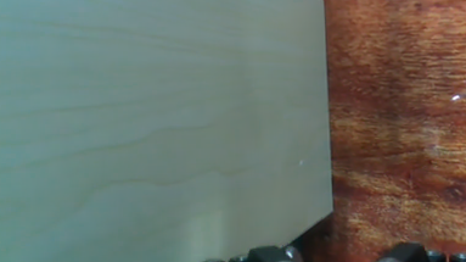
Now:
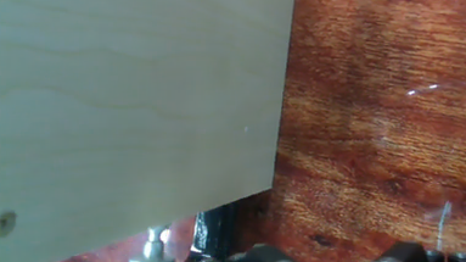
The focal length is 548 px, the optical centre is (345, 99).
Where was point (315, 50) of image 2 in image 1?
[354, 70]
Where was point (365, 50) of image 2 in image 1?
[403, 62]
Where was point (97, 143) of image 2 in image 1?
[176, 219]
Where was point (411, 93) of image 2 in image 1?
[456, 98]
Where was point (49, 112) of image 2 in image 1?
[130, 204]
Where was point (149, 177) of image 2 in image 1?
[225, 236]
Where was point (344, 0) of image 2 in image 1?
[375, 16]
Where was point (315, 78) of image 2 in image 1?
[358, 97]
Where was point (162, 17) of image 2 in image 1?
[212, 81]
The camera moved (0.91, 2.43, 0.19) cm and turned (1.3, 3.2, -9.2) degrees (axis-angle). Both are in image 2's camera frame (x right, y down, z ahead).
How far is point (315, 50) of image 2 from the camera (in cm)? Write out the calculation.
In image 1: (354, 70)
Lens distortion: small
Without the rotation = (354, 70) rotated by (-1.3, -3.2, 9.2) degrees = (327, 82)
Disparity in y = 82 - 50 = 32 px
Pixels from centre = 82 - 99 = -17 px
Depth = (focal length · move down - pixels from centre · move ahead) / disparity = (548 · 2.43 - (-17) · 0.19) / 32 = (1331.64 - (-3.23)) / 32 = 1334.87 / 32 = 41.7 cm
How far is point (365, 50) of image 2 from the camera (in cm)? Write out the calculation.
In image 1: (403, 62)
Lens distortion: small
Without the rotation = (403, 62) rotated by (-1.3, -3.2, 9.2) degrees = (376, 82)
Disparity in y = 82 - 50 = 32 px
Pixels from centre = 82 - 99 = -17 px
Depth = (focal length · move down - pixels from centre · move ahead) / disparity = (548 · 2.43 - (-17) · 0.19) / 32 = (1331.64 - (-3.23)) / 32 = 1334.87 / 32 = 41.7 cm
